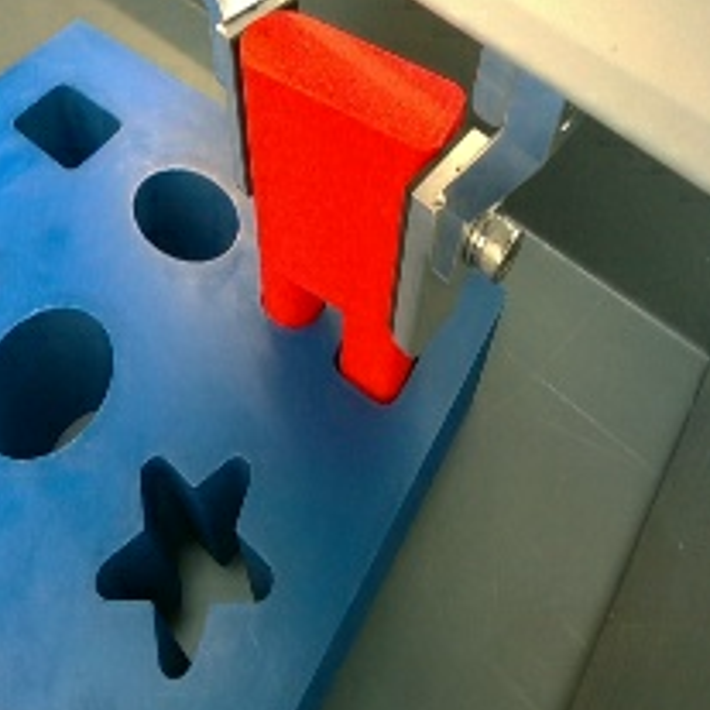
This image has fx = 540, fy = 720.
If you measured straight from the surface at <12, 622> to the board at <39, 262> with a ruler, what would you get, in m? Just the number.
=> 0.098
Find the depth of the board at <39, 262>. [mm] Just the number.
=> 187
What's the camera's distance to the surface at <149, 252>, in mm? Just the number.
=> 191
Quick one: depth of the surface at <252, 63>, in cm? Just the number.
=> 11.9
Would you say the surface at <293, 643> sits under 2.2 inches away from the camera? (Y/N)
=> N
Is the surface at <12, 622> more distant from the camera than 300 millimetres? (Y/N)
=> N
